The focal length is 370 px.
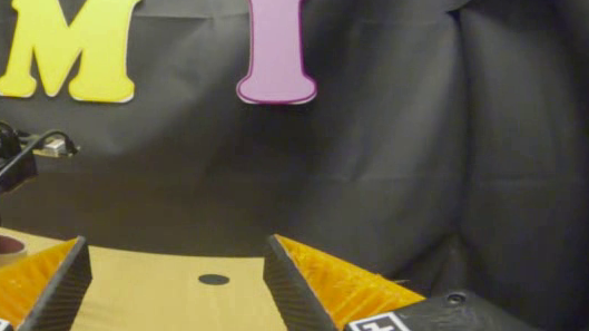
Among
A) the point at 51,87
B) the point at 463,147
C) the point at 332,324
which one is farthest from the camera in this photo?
the point at 463,147

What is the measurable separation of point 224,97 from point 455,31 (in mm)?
563

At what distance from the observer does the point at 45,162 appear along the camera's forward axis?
62.2 centimetres

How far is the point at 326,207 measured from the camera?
0.743m

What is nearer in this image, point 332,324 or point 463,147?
point 332,324

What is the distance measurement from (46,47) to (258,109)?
0.522m

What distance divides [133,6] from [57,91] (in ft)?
0.935

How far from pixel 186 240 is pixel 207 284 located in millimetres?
170

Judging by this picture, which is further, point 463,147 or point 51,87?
point 463,147

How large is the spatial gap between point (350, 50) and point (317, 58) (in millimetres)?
78

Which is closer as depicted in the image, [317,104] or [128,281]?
[128,281]

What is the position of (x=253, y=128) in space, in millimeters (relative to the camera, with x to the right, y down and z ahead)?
(-81, -82, 700)

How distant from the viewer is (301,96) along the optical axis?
27.41 inches

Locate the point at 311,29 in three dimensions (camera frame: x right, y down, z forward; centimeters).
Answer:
(4.6, -31.3, 69.7)

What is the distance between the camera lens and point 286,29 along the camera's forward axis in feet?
2.256

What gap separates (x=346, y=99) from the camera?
0.727m

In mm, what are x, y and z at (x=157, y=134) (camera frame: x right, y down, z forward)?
(-268, -66, 665)

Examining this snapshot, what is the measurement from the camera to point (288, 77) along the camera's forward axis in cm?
69.1

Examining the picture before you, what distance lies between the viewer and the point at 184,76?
670mm

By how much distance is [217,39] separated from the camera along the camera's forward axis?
674 millimetres

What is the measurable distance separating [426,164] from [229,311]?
51.6cm

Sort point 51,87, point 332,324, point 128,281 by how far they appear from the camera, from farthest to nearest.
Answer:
point 51,87
point 128,281
point 332,324

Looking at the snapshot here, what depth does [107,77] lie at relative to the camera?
0.652 metres
